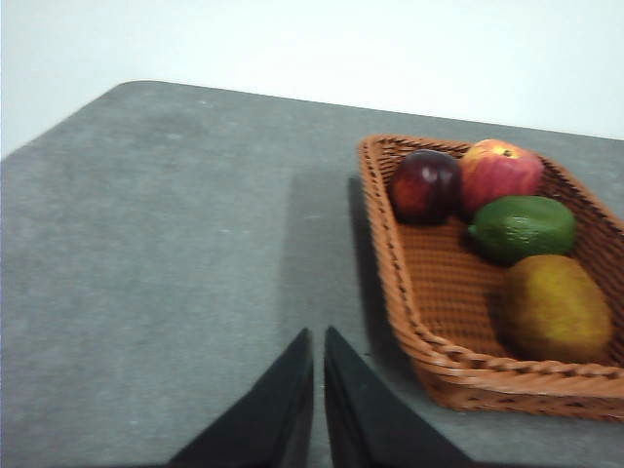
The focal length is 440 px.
Need the left-right offset of the red apple located at x=499, y=171 wrt the fingertips.
Right by 0.150 meters.
Is 0.09 meters more than the distance from the fingertips to the wicker basket located at x=429, y=292? Reply YES or NO.
NO.
Looking at this frame, how far are the fingertips from the yellowish fruit located at x=554, y=308?
Approximately 0.182 meters.
side-to-side offset of the green fruit located at x=523, y=225 from fingertips
Right by 0.152 meters.
What's the sideways correction so the jaws line up with the dark purple fruit located at x=425, y=184?
Right by 0.087 meters.
What's the approach-axis offset to the green fruit located at x=523, y=225 from the fingertips?
Approximately 0.210 meters.
